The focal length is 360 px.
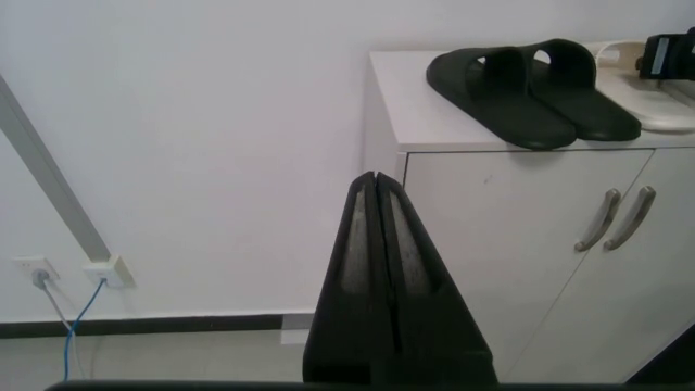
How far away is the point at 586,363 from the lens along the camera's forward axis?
0.55 meters

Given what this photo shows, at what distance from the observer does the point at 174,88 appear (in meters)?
0.48

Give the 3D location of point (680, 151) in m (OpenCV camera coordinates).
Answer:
(0.290, -0.042, 0.299)

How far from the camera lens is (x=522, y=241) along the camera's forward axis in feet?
1.16

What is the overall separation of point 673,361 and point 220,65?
32.18 inches

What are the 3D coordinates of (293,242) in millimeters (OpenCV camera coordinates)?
(-96, 80, 670)

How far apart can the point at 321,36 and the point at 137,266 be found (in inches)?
22.02

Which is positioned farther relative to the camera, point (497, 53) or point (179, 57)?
point (179, 57)

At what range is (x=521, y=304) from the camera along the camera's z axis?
0.43 metres

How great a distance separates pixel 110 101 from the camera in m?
0.48

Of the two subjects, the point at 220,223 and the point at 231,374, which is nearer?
the point at 220,223

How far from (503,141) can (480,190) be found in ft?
0.16

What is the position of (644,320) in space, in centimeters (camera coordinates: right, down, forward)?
(41.3, 16.6, 47.6)

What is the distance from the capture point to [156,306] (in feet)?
2.53

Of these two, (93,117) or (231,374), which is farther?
(231,374)

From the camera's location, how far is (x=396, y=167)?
0.28 meters

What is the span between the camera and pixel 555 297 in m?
0.42

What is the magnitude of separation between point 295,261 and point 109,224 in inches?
13.28

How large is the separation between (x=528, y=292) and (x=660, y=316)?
22.6 cm

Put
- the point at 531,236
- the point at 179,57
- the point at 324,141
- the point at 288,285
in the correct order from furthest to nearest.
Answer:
the point at 288,285, the point at 324,141, the point at 179,57, the point at 531,236

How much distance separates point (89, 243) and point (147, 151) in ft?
0.78

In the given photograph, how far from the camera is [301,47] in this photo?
45.6 cm

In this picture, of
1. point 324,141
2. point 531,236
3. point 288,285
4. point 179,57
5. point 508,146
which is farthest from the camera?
point 288,285
